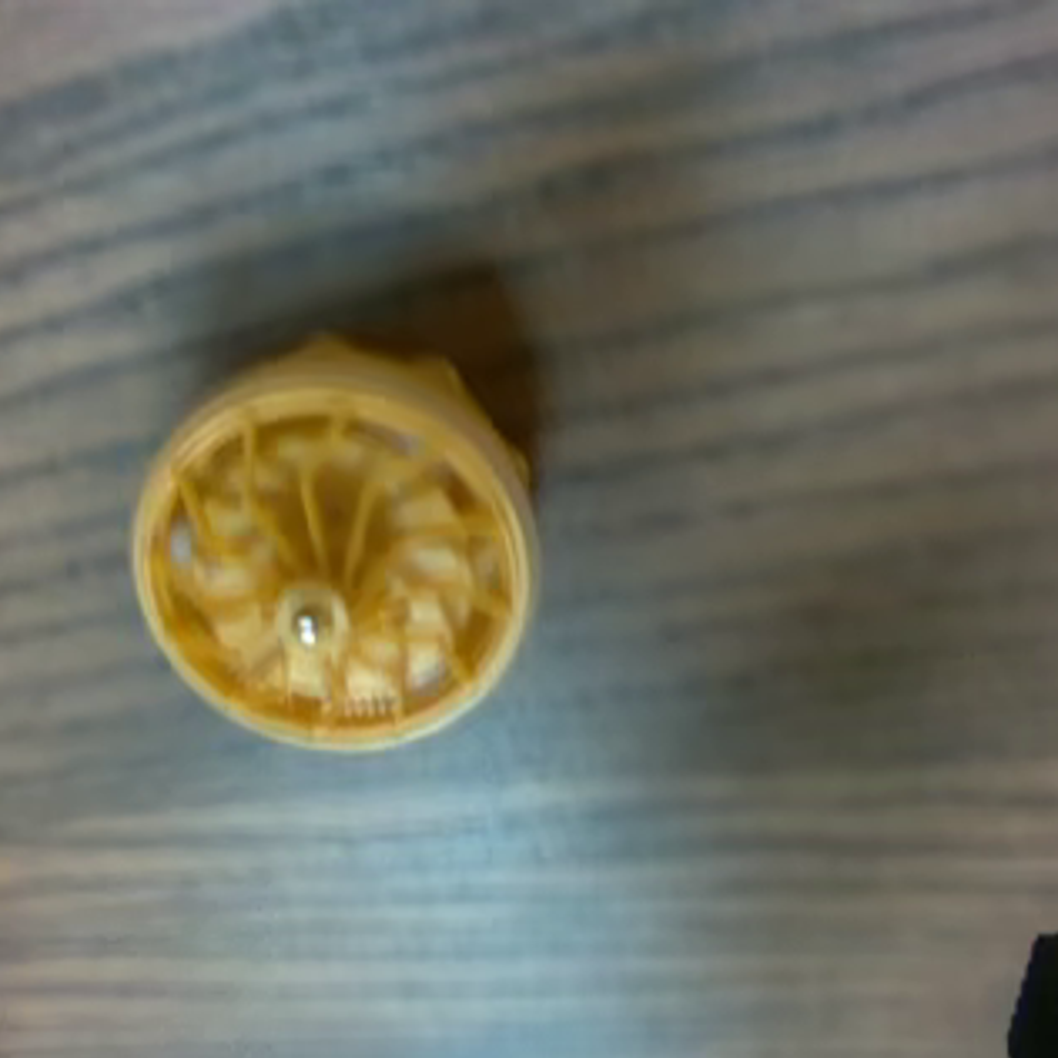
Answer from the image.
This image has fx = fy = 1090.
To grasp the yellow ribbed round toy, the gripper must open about 5.1 cm.
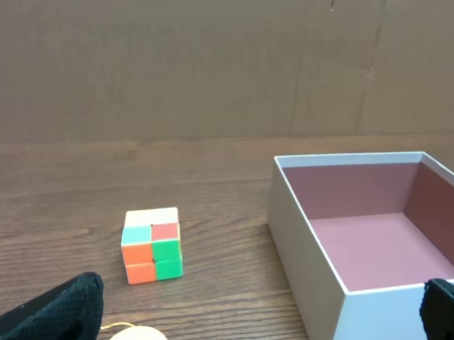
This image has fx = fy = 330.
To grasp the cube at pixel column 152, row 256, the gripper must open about 4.9 cm.
